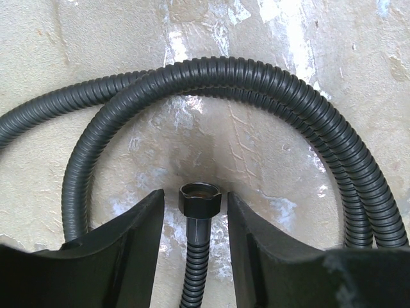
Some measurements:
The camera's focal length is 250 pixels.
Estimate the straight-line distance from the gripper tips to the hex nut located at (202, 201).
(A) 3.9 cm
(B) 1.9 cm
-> (B)
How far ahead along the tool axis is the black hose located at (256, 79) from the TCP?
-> 1.8 cm
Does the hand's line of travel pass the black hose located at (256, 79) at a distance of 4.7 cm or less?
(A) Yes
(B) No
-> (B)
